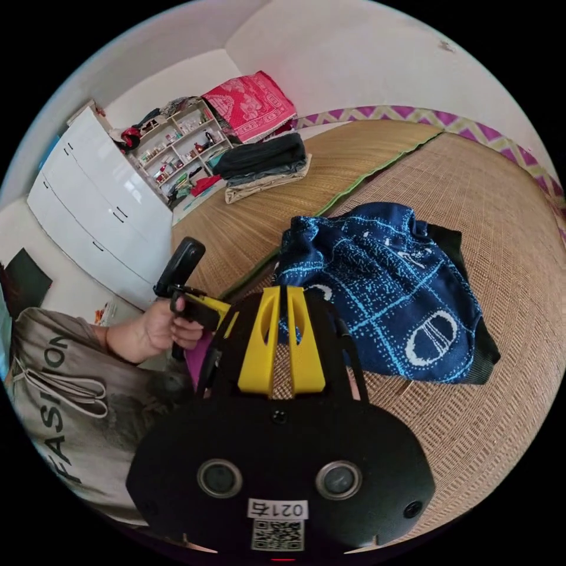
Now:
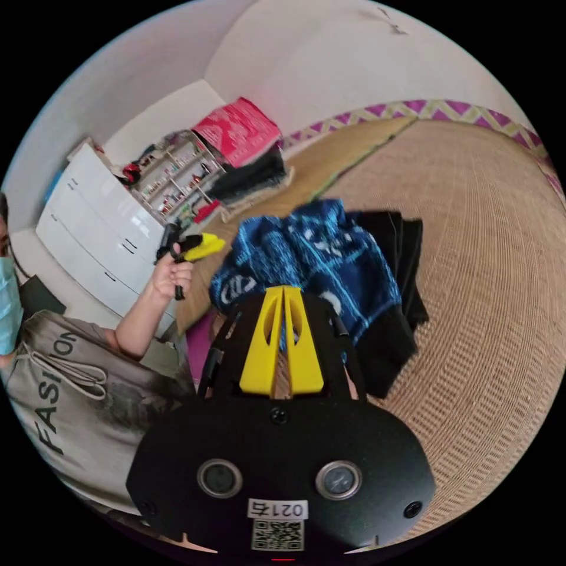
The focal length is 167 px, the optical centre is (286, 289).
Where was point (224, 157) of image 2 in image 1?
[231, 129]
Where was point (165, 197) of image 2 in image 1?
[163, 164]
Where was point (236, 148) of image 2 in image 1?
[246, 121]
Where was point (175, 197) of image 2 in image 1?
[174, 165]
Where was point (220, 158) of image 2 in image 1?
[227, 130]
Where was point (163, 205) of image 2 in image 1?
[159, 172]
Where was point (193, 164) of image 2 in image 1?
[197, 133]
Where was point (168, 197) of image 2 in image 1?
[166, 164]
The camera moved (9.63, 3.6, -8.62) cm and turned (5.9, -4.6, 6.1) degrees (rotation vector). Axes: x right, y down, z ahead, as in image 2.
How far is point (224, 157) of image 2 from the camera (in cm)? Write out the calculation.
In image 1: (231, 129)
Lens distortion: too large to triangulate
Depth by eye ~ 190.1 cm
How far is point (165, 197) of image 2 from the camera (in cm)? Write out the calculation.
In image 1: (163, 164)
Lens distortion: too large to triangulate
Depth by eye ~ 204.6 cm
